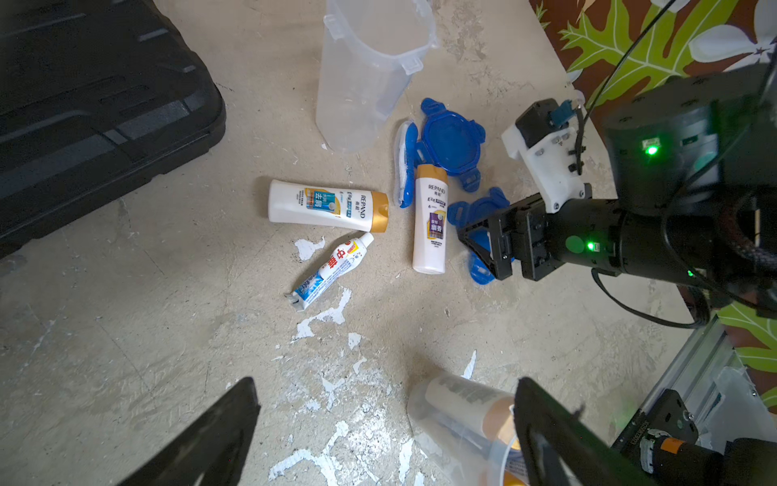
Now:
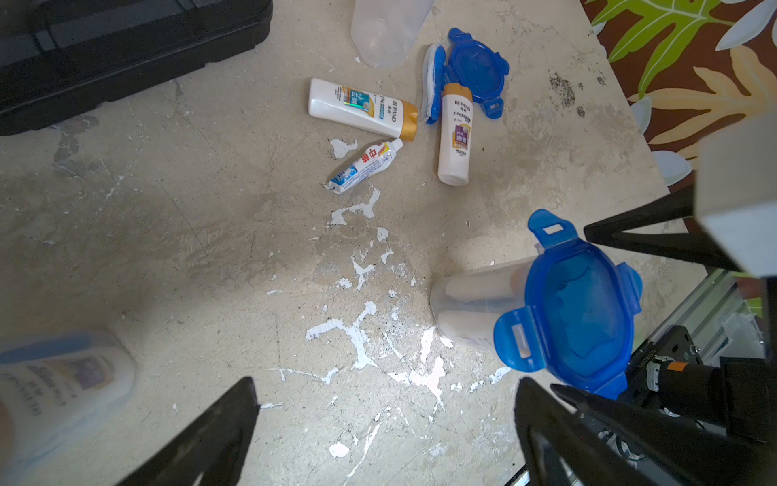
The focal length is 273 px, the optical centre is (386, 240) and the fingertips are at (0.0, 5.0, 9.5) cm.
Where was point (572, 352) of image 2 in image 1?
out of view
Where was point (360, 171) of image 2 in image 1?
[326, 279]
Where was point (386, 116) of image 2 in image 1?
[354, 213]
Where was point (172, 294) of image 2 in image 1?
[111, 453]
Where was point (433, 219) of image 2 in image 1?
[409, 314]
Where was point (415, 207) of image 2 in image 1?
[390, 303]
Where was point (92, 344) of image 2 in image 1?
out of view
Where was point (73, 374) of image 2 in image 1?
out of view
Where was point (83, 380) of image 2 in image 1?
out of view
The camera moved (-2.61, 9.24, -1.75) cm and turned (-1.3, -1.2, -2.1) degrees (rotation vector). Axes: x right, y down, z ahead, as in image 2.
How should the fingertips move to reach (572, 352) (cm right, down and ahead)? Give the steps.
Same point in image 1: out of view, so can't triangulate
Depth ≈ 15.9 cm
Right of the camera ≈ 10.9 cm
Down from the camera ≈ 6.1 cm
From the fingertips = (right, down, depth) - fingertips = (10.9, 6.1, 15.9) - (0.0, 5.0, 9.5) = (10.9, 1.1, 6.4) cm
Between the fingers? no
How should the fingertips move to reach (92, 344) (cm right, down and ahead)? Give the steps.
Same point in image 1: out of view, so can't triangulate
Depth ≈ 18.3 cm
Right of the camera ≈ -19.7 cm
Down from the camera ≈ 6.6 cm
From the fingertips = (right, down, depth) - fingertips = (-19.7, 6.6, 18.3) - (0.0, 5.0, 9.5) = (-19.7, 1.6, 8.8) cm
Between the fingers? no
